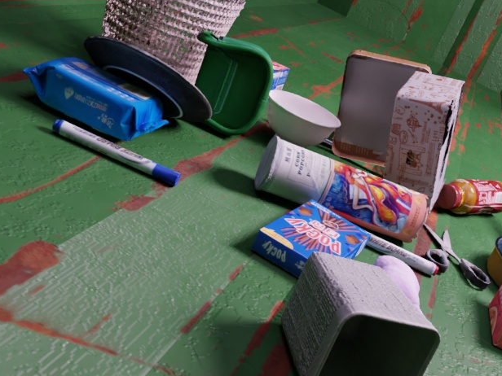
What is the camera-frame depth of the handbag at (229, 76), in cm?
104.7
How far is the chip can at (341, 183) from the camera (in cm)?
94.7
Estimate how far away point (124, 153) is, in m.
0.811
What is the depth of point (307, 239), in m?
0.815
